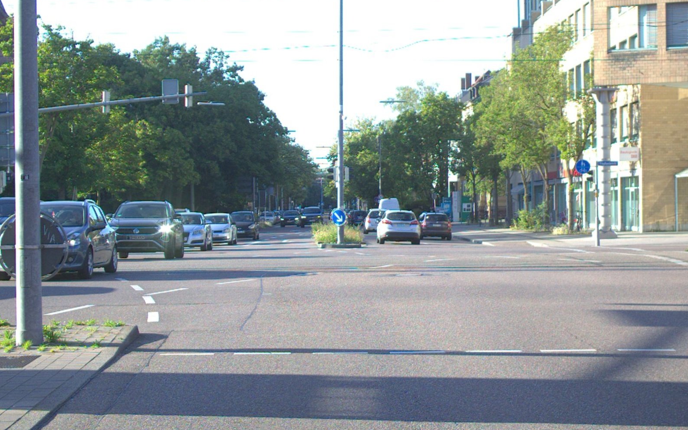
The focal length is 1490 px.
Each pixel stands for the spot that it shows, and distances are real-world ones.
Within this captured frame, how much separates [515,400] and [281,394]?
1.72 m

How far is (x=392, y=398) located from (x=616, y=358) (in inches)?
124

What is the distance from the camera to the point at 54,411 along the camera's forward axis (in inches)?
401

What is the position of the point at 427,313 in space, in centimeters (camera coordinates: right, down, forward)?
(100, 117, 1776)

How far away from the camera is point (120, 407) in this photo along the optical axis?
10471 millimetres

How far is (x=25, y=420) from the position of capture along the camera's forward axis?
388 inches

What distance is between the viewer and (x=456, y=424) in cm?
971

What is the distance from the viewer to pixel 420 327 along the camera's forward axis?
16122 mm

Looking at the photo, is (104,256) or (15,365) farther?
(104,256)

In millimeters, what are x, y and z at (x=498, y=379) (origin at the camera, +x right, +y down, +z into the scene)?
(1234, 1308, 11849)

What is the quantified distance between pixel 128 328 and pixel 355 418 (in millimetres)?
5942

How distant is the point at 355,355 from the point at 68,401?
353 cm

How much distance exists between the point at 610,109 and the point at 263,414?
67.4 m

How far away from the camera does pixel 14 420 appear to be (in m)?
9.85

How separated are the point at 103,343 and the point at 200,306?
542 cm

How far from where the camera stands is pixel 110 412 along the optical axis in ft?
33.7

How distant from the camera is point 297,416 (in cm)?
1007

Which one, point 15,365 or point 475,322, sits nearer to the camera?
point 15,365

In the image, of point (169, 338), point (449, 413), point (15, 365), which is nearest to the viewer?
point (449, 413)

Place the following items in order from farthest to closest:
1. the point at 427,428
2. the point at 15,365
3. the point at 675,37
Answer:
the point at 675,37
the point at 15,365
the point at 427,428

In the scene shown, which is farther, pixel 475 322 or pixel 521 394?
pixel 475 322

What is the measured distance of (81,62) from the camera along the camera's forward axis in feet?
259

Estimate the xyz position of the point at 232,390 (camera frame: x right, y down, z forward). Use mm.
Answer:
(-848, 1319, 11252)
